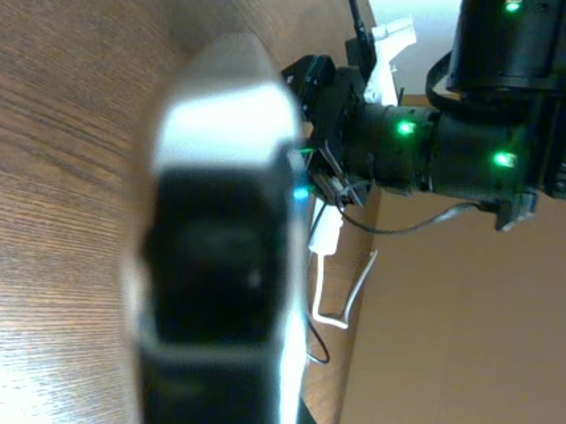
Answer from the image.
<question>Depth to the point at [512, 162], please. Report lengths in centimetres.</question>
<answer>26.1 centimetres</answer>
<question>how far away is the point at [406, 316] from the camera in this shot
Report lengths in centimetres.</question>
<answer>93.9 centimetres</answer>
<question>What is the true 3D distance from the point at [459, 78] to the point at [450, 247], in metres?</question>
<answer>0.729 metres</answer>
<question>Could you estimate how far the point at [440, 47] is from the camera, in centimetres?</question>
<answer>80.8 centimetres</answer>
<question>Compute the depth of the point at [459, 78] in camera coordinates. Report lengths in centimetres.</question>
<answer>26.8 centimetres</answer>
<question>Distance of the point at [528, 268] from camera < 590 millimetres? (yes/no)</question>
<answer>No</answer>
